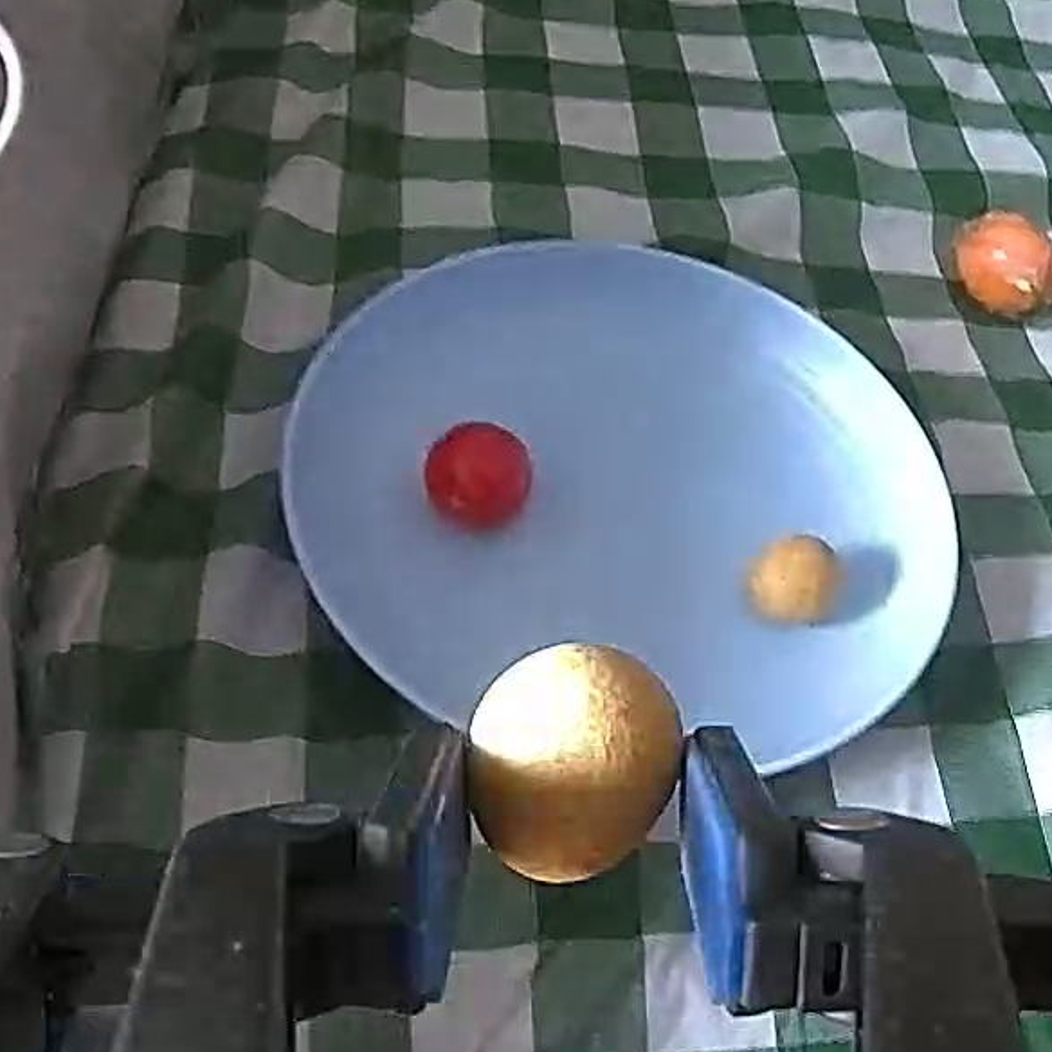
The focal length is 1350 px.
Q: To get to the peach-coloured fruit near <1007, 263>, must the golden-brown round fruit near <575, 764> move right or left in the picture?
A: right
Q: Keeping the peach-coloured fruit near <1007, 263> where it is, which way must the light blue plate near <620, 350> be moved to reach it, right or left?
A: right
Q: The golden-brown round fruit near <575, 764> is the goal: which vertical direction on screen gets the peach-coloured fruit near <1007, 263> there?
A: down
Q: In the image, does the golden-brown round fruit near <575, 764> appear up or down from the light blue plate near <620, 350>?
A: down
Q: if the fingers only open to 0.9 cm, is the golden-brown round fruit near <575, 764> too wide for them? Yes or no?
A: yes
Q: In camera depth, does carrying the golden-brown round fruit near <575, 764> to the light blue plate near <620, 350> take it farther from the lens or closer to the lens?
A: farther
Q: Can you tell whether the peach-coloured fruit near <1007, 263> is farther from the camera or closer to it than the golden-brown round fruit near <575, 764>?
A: farther
